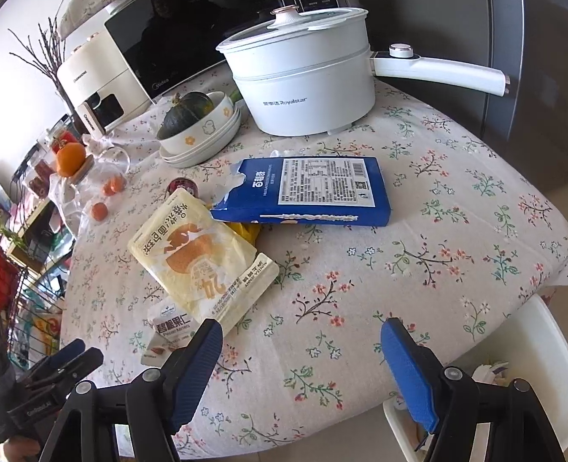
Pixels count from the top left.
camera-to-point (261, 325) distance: 0.23 metres
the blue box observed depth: 0.26 metres
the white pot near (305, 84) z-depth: 0.30 metres
